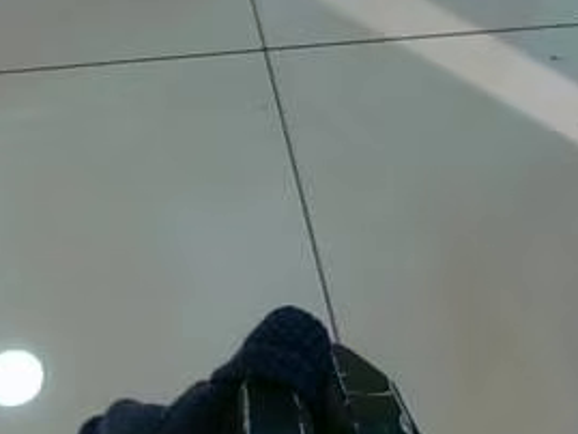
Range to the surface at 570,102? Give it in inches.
42.2in

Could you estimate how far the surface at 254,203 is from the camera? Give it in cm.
95.4cm

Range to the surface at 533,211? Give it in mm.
987mm

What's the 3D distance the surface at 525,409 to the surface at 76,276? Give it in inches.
18.5in

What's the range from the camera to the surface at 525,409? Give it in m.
0.870m

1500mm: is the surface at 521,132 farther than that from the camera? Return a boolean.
false

